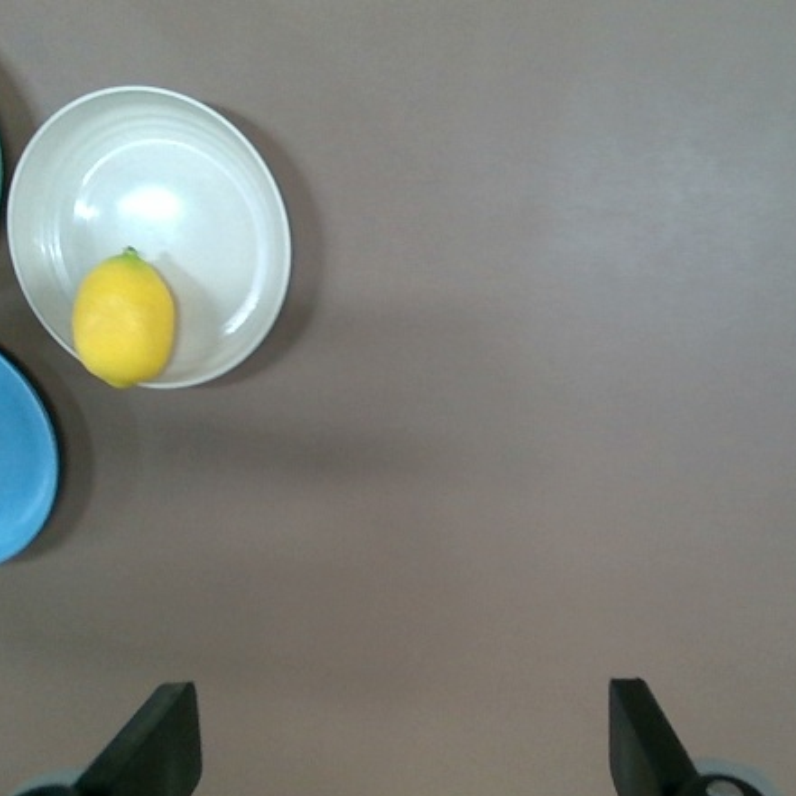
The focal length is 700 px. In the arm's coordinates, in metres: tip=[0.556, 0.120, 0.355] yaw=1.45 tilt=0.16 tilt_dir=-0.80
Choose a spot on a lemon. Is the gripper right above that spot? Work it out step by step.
Lemon: pixel (123, 318)
Where the gripper would land: (479, 404)
Offset right in the picture ≈ -0.223 m
Offset up in the picture ≈ 0.068 m
Picture right, in the arm's axes = (cos(yaw), sin(yaw)) = (cos(1.45), sin(1.45)) = (0.121, 0.993)
Picture up, in the arm's axes = (-sin(yaw), cos(yaw)) = (-0.993, 0.121)
Move = offset right × picture right + offset up × picture up = -0.223 × (0.121, 0.993) + 0.068 × (-0.993, 0.121) = (-0.095, -0.213) m
Goal = tip + move = (0.556, 0.120) + (-0.095, -0.213) = (0.461, -0.093) m
Distance to move = √((-0.095)² + (-0.213)²) = 0.233 m
Lined up (within 0.02 m)? 0.233 ≥ 0.02, so no
